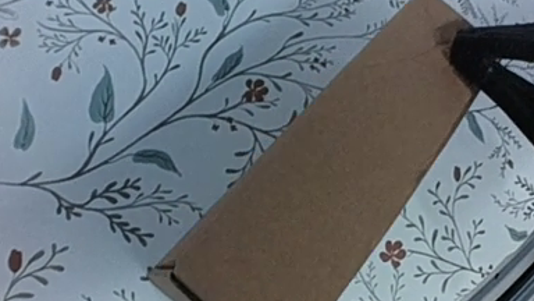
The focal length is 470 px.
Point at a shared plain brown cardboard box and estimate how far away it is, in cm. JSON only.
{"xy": [259, 271], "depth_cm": 15.8}
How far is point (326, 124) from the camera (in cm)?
18.0
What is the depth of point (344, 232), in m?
0.170
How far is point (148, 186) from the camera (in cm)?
23.9
